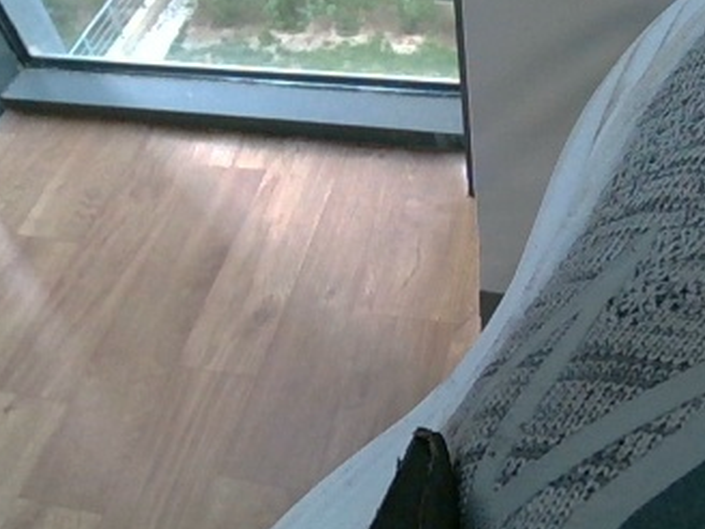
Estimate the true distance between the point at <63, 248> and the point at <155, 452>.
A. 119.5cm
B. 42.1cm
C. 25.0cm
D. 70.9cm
B
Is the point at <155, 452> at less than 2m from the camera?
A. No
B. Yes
B
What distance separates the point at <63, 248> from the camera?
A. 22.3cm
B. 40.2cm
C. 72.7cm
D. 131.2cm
D
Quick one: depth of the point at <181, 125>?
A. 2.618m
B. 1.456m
B
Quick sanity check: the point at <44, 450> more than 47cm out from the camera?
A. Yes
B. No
A
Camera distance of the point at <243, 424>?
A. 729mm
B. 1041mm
B
